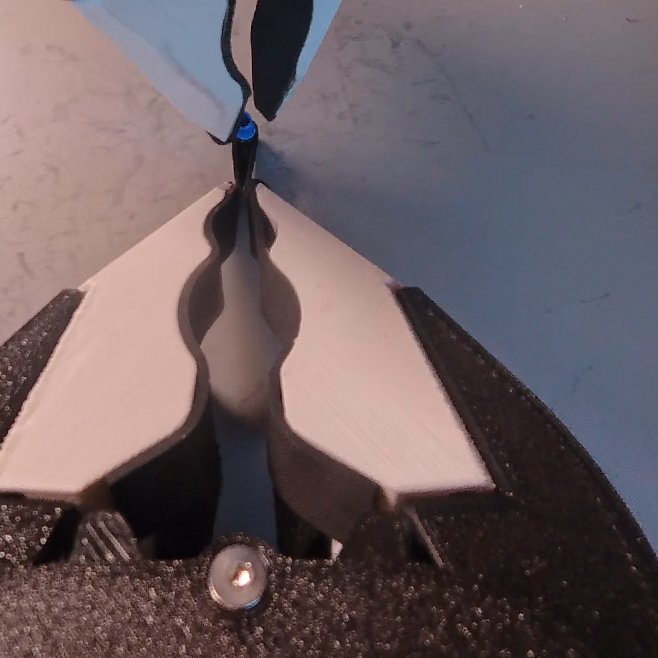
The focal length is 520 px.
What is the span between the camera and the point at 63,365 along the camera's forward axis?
0.08 meters

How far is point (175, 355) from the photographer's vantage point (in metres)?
0.08

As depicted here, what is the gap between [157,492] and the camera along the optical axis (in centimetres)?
6.9

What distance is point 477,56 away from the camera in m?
0.17

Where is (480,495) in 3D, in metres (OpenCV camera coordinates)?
(0.018, 0.019, 0.072)

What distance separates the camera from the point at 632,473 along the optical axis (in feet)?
0.55

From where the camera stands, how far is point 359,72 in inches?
6.22

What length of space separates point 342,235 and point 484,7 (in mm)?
94

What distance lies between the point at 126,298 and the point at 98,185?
67mm

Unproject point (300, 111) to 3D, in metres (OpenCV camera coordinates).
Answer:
(-0.009, -0.068, 0.153)

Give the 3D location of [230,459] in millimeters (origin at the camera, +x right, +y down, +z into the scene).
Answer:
(-27, 32, 143)

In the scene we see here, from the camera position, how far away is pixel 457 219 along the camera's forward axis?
0.530ft

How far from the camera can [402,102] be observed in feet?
0.53

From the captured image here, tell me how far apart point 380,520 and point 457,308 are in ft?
0.33

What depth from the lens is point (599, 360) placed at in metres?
0.17
